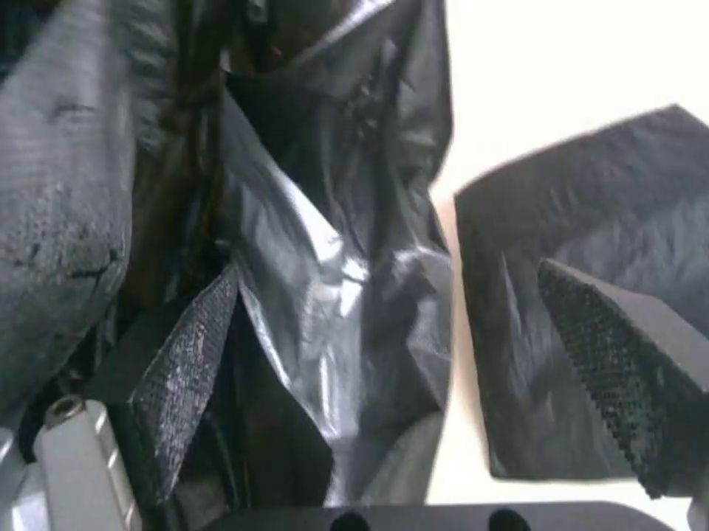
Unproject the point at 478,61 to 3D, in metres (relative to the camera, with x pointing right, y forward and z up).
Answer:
(0.185, 0.544, 0.234)

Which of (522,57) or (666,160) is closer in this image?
(666,160)

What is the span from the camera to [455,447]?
45.8 centimetres

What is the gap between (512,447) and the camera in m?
0.418

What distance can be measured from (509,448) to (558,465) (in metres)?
0.051

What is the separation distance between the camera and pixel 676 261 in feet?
1.128

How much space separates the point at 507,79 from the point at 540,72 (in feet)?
0.140

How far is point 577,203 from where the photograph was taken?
390mm

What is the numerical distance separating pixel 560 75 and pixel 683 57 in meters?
0.120

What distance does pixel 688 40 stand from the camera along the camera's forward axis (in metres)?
0.395

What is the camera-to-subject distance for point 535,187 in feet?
1.380

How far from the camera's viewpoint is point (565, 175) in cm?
40.4

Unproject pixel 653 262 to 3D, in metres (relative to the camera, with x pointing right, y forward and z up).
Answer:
(0.292, 0.350, 0.002)

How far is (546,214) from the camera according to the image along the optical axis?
1.339ft

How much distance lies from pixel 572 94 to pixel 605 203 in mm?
142

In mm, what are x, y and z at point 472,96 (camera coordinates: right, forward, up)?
(174, 539, 192)

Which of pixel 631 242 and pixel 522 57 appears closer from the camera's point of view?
pixel 631 242

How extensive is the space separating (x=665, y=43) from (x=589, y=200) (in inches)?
6.81

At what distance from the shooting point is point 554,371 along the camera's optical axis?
39.4cm

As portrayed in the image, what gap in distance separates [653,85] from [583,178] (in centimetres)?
12.1
